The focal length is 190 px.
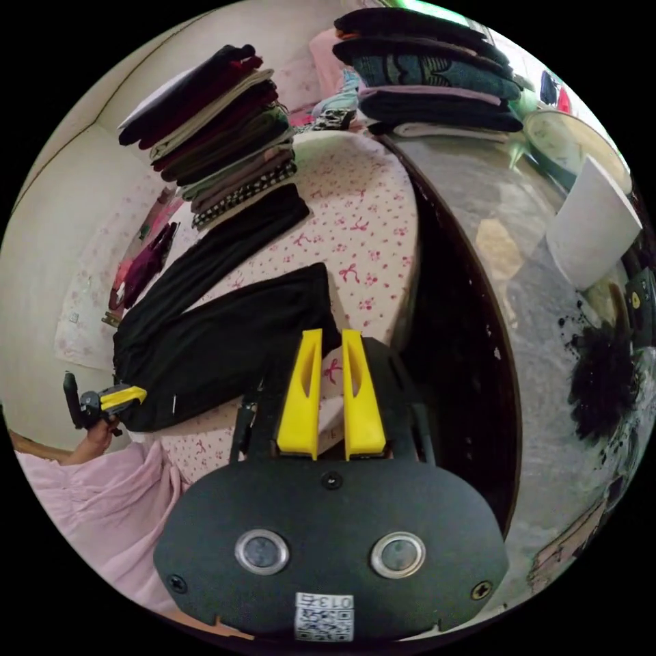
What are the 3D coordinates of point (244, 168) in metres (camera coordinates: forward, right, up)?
(0.392, -0.239, 0.465)

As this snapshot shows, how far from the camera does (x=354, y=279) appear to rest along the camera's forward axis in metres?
0.27

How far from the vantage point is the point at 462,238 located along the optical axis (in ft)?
0.68

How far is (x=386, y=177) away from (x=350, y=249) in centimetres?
21.6

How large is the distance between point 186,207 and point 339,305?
1135 millimetres

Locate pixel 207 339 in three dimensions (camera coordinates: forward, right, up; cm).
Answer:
(33.4, -24.0, -1.1)

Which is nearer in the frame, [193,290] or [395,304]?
[395,304]

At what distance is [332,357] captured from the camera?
0.25m

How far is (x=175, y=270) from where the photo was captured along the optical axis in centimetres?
47.8

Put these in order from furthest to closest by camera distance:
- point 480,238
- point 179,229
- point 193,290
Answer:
point 179,229 → point 193,290 → point 480,238

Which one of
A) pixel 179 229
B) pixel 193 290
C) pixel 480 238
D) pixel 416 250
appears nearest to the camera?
pixel 480 238

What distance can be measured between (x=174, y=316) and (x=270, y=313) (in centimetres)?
33.0

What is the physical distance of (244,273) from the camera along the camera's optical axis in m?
0.36

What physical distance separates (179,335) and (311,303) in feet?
1.14

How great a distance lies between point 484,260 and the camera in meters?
0.18

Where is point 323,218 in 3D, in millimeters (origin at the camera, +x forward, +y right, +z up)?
(331, -12, 220)

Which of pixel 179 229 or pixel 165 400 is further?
pixel 179 229

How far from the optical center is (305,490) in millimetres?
43

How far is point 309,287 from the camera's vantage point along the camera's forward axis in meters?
0.29

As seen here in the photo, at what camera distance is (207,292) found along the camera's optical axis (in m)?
0.39

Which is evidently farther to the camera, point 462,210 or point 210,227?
point 210,227

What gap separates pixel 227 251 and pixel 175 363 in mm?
285

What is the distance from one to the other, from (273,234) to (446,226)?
12.64 inches
